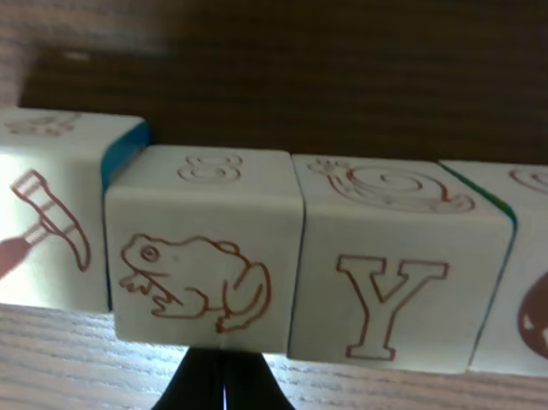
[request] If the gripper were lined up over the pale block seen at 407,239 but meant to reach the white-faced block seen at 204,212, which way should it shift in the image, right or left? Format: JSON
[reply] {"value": "left"}
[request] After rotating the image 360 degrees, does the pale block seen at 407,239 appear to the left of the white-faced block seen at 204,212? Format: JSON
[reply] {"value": "no"}
